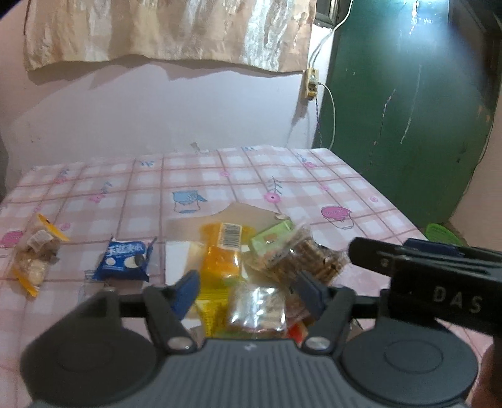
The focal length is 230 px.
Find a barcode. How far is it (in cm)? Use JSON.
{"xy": [229, 240], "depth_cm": 25.2}
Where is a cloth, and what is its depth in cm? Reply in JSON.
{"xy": [128, 199], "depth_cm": 36.1}
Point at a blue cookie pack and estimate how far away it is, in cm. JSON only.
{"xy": [124, 260], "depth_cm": 23.4}
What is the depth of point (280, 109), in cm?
101.9
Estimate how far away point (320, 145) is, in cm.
112.5
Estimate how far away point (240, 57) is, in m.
0.79
